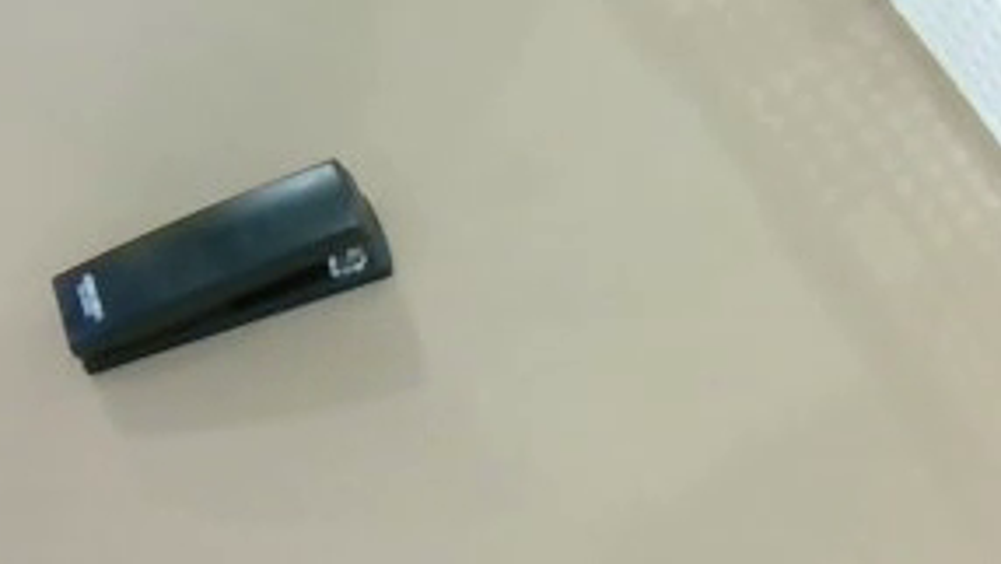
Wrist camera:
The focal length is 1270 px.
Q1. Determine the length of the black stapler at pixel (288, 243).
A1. about 11.4 centimeters

